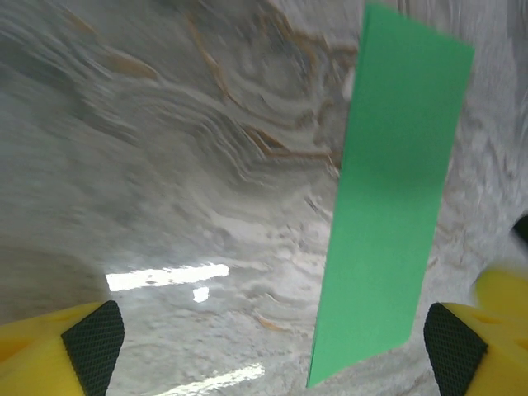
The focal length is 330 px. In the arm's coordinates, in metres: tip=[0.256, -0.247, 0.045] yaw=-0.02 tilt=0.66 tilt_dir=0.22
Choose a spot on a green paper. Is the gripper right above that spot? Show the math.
Green paper: pixel (413, 69)
Where the gripper would land: (215, 271)
Gap right in the image: about 0.110 m
Gap up in the image: about 0.073 m
Image right, in the arm's axes = (cos(yaw), sin(yaw)) = (cos(-0.02), sin(-0.02)) = (1.000, -0.020)
Image up, in the arm's axes = (-sin(yaw), cos(yaw)) = (0.020, 1.000)
Move = gap right * image right + gap up * image up = 0.110 * (1.000, -0.020) + 0.073 * (0.020, 1.000) = (0.111, 0.071) m
New position = tip + move = (0.256, -0.247) + (0.111, 0.071) = (0.367, -0.176) m
Distance to move = sqrt(0.111^2 + 0.071^2) = 0.132 m
Lined up (within 0.02 m)? 0.132 >= 0.02, so no
